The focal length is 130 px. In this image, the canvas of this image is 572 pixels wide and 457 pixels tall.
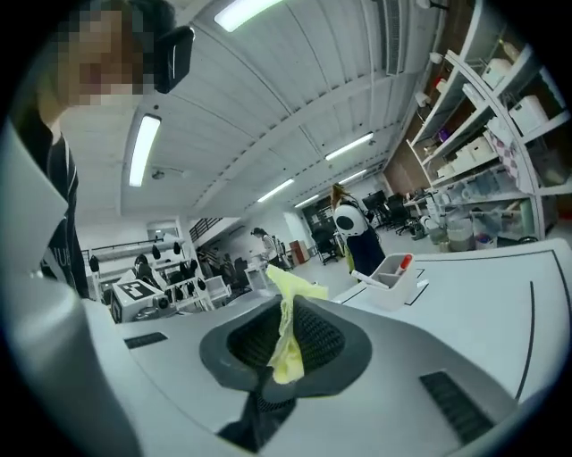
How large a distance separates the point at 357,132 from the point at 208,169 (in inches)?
139.67

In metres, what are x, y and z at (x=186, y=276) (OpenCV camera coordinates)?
(-2.140, 0.959, 2.354)

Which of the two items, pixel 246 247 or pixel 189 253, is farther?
pixel 246 247

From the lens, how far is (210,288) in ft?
8.83

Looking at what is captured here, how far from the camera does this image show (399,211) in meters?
3.38

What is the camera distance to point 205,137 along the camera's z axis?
1.61m

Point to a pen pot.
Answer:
(391, 272)

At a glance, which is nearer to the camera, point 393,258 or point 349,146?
point 393,258

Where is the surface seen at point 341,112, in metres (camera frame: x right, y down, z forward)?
(1.002, -2.239, 1.964)

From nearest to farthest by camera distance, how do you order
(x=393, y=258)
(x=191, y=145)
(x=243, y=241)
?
(x=393, y=258) < (x=191, y=145) < (x=243, y=241)

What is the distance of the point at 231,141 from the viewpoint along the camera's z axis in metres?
1.94

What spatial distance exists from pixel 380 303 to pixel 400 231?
170.13 inches

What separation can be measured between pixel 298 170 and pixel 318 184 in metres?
1.64

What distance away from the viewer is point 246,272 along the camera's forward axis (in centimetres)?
347.7

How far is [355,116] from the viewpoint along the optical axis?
83.94 inches

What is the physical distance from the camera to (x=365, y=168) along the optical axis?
459.7 centimetres

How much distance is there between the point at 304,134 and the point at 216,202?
2.98 metres

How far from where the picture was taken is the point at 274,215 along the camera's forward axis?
4.96 meters
